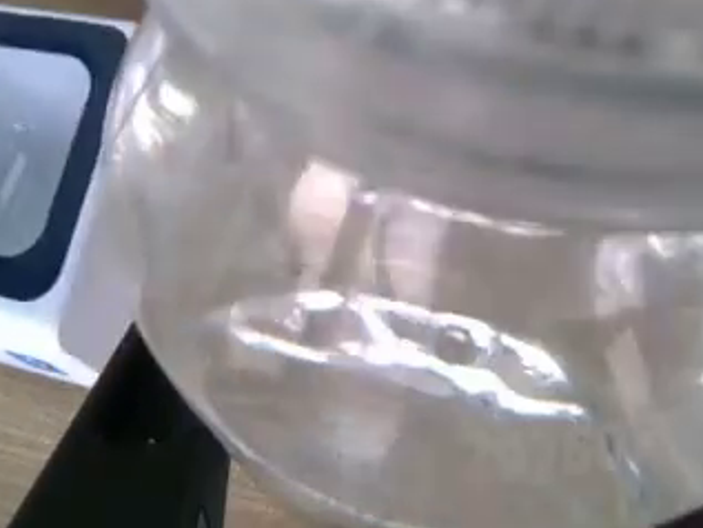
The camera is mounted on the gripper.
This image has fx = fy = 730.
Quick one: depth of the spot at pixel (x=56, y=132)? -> 22.5 cm
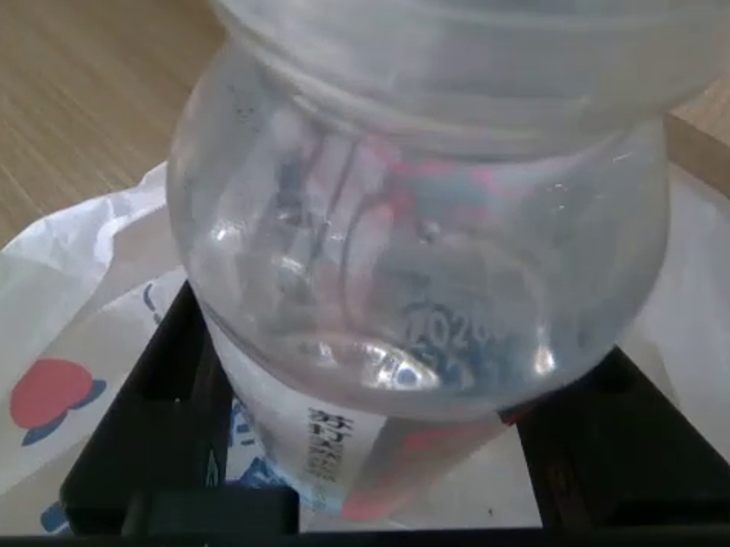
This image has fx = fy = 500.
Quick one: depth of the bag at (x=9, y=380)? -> 15.0 cm
